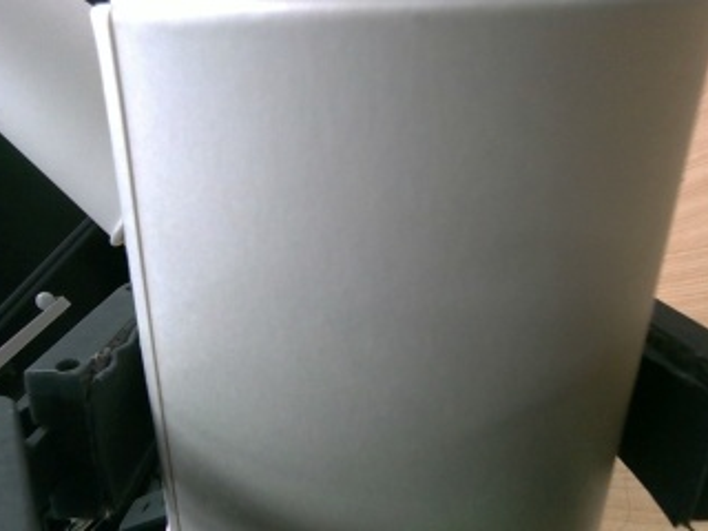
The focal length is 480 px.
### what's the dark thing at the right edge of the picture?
it's a black, blocky part that looks like one of the gripper's fingers.

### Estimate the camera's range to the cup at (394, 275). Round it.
5 cm

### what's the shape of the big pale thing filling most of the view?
it's rounded like a cylinder that narrows a bit toward the bottom.

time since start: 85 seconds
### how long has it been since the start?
it's been 85 seconds since the start.

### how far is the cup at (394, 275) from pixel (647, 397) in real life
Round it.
5 cm

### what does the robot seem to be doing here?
gripping or picking something up

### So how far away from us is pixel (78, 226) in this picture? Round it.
127 cm

